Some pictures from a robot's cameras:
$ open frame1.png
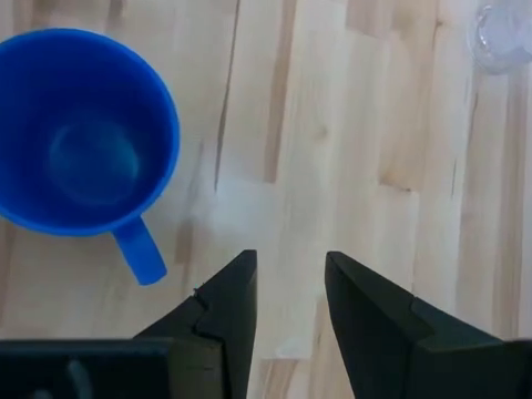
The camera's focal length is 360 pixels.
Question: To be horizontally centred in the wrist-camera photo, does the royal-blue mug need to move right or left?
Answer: Right

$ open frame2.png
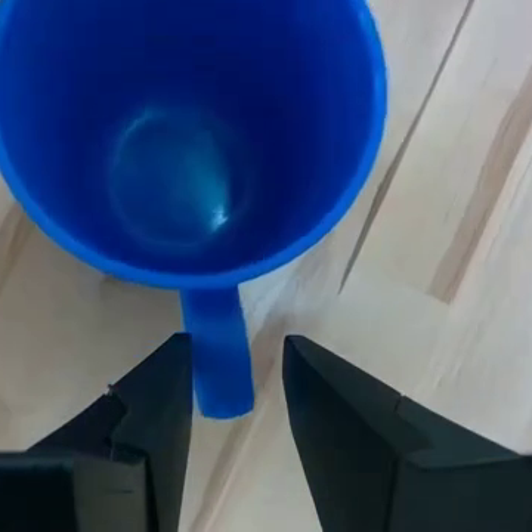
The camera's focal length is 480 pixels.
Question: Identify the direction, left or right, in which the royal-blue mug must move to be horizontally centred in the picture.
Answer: Right

